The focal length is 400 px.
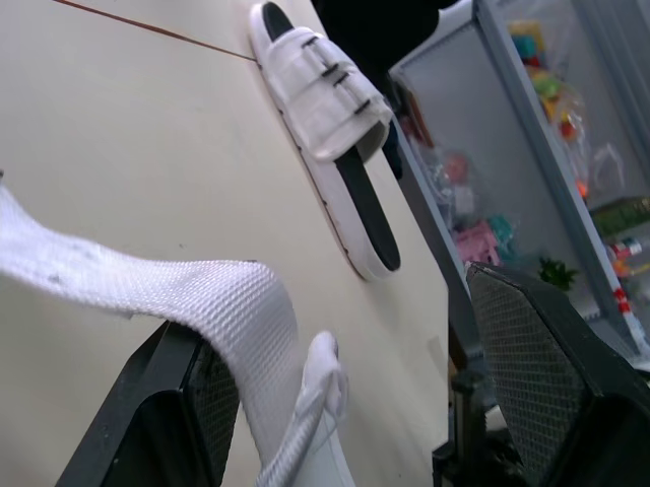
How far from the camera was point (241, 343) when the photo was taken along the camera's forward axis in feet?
0.23

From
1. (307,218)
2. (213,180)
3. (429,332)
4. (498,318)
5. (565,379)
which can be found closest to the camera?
(565,379)

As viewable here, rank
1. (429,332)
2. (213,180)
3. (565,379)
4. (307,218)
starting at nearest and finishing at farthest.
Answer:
(565,379), (213,180), (307,218), (429,332)

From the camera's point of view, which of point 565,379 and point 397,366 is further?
point 397,366

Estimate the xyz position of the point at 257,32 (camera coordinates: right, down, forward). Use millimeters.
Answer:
(-57, -175, 329)

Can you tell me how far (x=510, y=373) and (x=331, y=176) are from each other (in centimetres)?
26.7

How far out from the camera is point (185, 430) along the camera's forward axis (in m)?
0.06

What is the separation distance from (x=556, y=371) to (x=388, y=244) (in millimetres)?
306

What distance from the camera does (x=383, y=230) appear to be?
37.2 cm

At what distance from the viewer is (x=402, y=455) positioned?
0.895 feet

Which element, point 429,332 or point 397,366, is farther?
point 429,332

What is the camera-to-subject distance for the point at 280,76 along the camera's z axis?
12.74 inches

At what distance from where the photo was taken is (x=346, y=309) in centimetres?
29.9

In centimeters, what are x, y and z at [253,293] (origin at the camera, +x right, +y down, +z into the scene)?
(-1.4, 1.0, 7.8)

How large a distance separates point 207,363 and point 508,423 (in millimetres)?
62

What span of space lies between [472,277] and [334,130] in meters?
0.25

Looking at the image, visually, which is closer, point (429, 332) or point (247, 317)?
point (247, 317)

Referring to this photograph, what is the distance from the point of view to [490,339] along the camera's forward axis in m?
0.09

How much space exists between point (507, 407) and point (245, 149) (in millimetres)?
219

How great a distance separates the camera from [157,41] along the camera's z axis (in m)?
0.21

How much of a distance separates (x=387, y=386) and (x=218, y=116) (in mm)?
224

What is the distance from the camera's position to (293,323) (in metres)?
0.09

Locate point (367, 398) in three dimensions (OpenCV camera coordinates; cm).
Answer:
(2.7, 10.1, 26.2)
